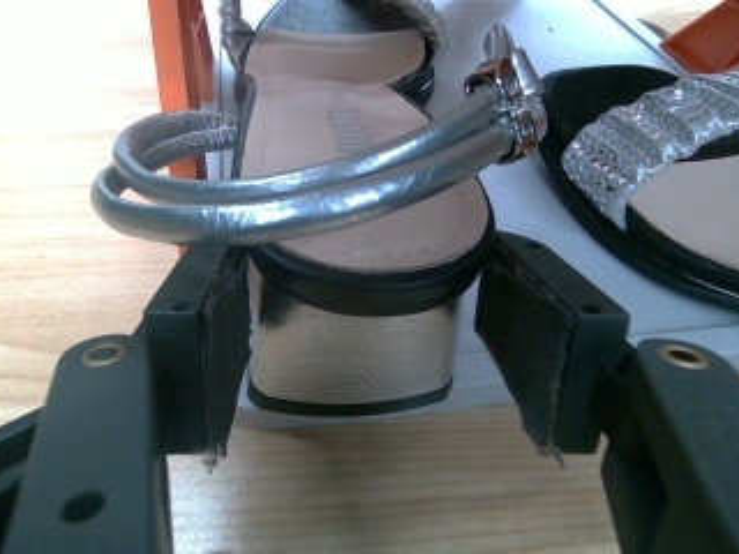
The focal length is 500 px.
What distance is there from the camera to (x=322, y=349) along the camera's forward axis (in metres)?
0.096

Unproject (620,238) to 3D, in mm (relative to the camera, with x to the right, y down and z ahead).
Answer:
(81, -12, 169)

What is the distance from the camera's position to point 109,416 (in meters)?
0.059

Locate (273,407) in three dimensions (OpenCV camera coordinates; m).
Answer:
(-0.022, 0.029, 0.112)

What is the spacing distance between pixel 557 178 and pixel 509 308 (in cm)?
11.0

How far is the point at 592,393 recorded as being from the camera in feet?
0.273

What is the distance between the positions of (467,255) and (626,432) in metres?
0.038

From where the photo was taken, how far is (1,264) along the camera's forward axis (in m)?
0.154

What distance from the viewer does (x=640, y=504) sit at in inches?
2.74

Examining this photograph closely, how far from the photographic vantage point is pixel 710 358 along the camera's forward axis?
0.074 metres

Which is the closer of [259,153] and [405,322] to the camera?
[405,322]

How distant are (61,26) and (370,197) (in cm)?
26.7

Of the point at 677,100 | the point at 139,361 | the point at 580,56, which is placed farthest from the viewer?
the point at 580,56

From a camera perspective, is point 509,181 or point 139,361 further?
point 509,181

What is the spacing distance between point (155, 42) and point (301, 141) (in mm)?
43

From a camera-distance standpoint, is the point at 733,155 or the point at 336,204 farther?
the point at 733,155

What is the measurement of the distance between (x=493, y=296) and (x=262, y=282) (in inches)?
1.83

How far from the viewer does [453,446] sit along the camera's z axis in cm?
13.4

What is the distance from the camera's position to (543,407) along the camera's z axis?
3.47 inches

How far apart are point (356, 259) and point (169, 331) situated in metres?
0.034

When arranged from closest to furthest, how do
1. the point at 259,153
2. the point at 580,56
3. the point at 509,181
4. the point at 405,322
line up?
the point at 405,322
the point at 259,153
the point at 509,181
the point at 580,56

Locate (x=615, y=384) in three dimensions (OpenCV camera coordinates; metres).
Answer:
(0.037, 0.016, 0.078)

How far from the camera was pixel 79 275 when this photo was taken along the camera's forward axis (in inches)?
6.08
